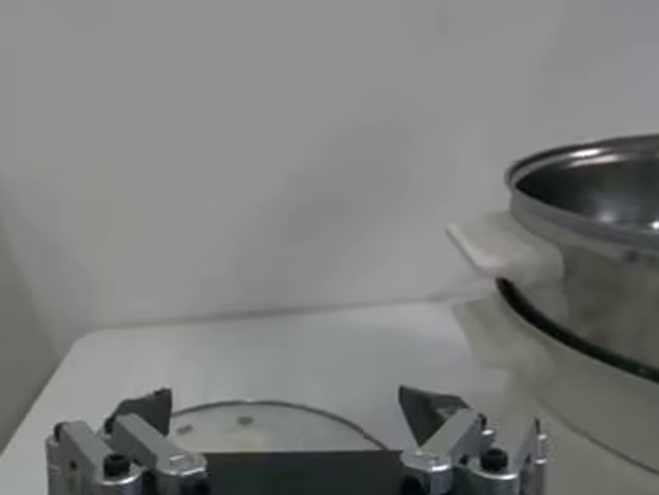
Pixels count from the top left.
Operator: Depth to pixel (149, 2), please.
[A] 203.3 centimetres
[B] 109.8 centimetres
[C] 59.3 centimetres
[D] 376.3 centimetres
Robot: C
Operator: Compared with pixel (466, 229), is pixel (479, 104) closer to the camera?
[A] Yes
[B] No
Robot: B
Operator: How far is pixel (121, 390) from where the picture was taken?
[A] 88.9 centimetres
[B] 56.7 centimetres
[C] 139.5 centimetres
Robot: B
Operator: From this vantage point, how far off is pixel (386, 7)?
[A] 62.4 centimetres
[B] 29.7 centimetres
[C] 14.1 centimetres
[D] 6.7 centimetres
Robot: A
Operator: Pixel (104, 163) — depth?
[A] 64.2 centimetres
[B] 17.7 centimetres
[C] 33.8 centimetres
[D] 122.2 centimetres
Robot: A
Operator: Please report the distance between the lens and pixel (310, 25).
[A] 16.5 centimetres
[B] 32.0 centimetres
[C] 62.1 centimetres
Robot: C
